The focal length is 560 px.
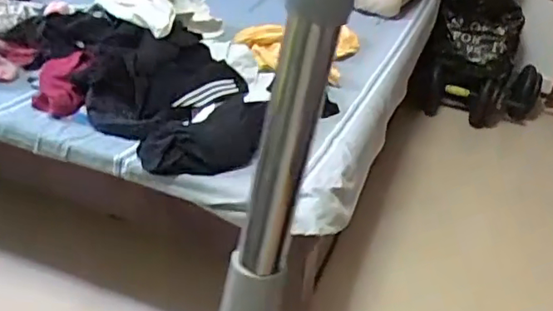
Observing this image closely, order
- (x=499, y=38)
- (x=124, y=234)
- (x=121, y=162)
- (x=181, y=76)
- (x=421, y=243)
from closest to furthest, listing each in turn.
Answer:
1. (x=121, y=162)
2. (x=181, y=76)
3. (x=124, y=234)
4. (x=499, y=38)
5. (x=421, y=243)

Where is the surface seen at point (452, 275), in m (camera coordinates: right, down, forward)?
(0.687, 0.464, 2.163)

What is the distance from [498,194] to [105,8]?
1.606 m

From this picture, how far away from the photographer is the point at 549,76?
6.647 ft

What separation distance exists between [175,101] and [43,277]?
57.8cm

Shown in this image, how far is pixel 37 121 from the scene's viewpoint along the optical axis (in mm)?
1208

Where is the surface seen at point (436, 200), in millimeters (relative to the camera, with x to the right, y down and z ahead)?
(605, 169, 2077)

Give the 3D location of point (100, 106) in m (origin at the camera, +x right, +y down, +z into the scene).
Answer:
(-0.356, -0.104, 1.175)

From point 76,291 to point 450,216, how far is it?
133.8 cm

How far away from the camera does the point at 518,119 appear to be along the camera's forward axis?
2042 millimetres

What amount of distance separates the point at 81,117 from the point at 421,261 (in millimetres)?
1414

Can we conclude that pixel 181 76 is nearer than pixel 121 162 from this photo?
No

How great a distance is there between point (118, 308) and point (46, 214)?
0.909ft

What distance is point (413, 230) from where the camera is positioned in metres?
2.075

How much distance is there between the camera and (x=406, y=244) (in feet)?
6.820

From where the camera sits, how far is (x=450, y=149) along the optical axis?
6.619 ft

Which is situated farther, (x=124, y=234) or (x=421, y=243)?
(x=421, y=243)

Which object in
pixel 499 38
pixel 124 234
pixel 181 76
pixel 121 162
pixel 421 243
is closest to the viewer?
pixel 121 162

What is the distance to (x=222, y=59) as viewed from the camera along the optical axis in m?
1.295

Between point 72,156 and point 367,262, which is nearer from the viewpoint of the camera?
point 72,156

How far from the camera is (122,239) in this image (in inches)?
54.27

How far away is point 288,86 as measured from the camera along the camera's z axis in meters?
0.256

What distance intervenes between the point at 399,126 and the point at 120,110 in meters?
1.066
